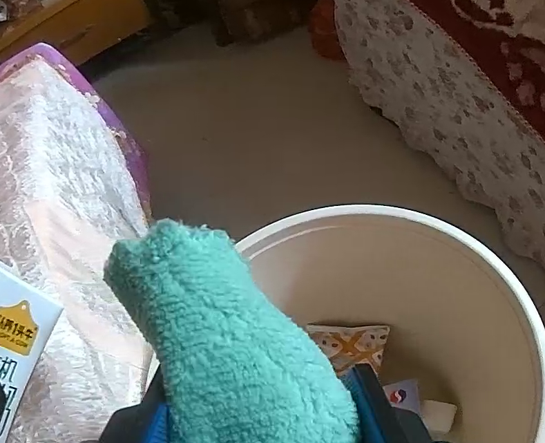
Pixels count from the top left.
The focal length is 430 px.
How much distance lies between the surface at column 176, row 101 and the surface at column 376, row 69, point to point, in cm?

~66.7 centimeters

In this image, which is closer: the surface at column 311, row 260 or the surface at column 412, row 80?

the surface at column 311, row 260

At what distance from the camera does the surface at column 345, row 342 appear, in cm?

~39.4 centimeters

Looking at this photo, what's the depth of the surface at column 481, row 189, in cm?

~64.5 centimeters

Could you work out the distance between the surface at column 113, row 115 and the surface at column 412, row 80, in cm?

~53.6 centimeters

